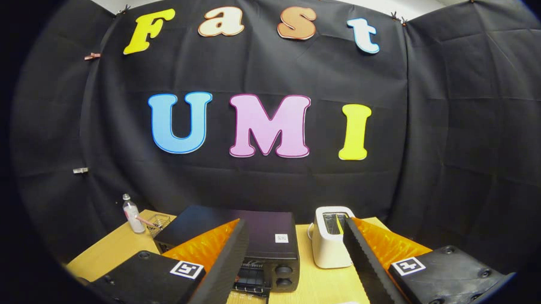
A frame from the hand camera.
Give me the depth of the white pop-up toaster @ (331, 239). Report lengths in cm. About 45.0 centimetres
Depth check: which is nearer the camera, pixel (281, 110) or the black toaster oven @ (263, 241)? The black toaster oven @ (263, 241)
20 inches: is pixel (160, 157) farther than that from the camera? Yes
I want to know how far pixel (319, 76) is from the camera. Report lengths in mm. About 841 millimetres
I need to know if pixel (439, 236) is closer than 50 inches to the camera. Yes
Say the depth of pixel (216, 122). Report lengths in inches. About 32.9 inches
